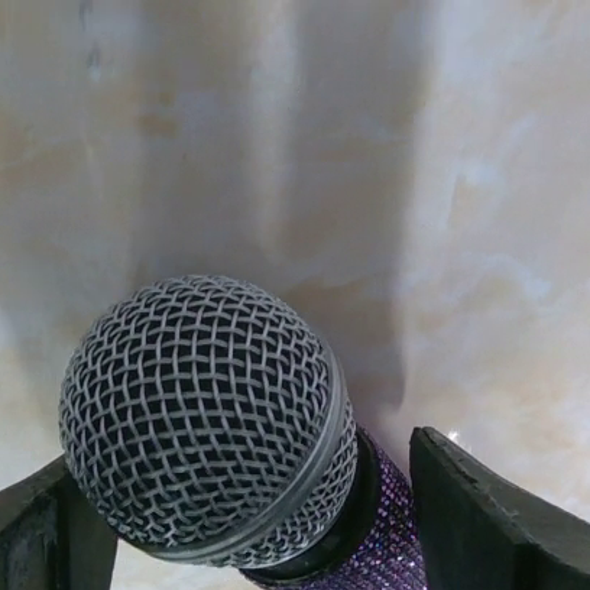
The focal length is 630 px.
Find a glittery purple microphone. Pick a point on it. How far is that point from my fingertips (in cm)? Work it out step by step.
Where the fingertips would meet: at (270, 438), depth ≈ 14.9 cm
Glittery purple microphone: at (233, 473), depth ≈ 9.6 cm
Ahead = object depth − fingertip depth = 9.6 − 14.9 = -5.3 cm
Right of the fingertips ≈ -0.4 cm
Down from the fingertips ≈ -0.2 cm
Total distance = √(ahead² + right² + down²) = √((-5.3)² + (-0.4)² + (-0.2)²) = 5.3 cm
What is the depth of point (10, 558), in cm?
7.9
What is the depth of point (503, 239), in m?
0.128
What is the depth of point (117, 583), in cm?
20.4
